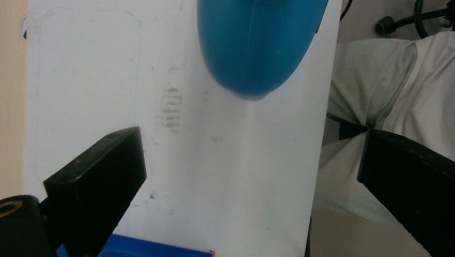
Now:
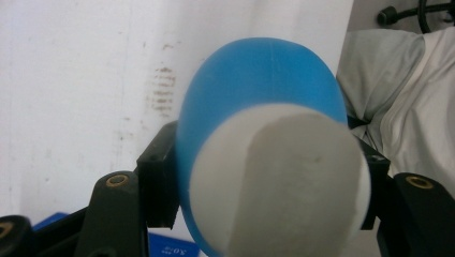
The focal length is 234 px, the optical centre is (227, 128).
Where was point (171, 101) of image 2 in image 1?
[178, 117]
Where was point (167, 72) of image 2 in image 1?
[174, 91]
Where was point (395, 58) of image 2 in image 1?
[389, 65]
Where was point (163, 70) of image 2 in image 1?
[170, 90]
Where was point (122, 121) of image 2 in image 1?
hidden
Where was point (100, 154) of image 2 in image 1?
hidden
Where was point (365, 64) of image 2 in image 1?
[361, 73]
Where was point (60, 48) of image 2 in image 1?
[79, 77]
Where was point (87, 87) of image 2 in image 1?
[103, 109]
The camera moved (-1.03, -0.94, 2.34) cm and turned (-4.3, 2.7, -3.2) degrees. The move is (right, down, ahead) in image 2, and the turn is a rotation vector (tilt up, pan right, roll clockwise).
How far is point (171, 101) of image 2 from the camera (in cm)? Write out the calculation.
Same point in image 1: (178, 117)
Lens distortion: small
Corrected for the turn = (178, 117) rotated by (4.3, -2.7, 3.2) degrees = (167, 96)
Disparity in y = 96 - 101 = -5 px, too small to triangulate
Estimated depth ≈ 34.2 cm
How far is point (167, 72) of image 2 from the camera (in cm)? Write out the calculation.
Same point in image 1: (174, 91)
Lens distortion: small
Corrected for the turn = (174, 91) rotated by (4.3, -2.7, 3.2) degrees = (164, 69)
Disparity in x = 164 - 167 = -3 px, too small to triangulate
Estimated depth ≈ 33.7 cm
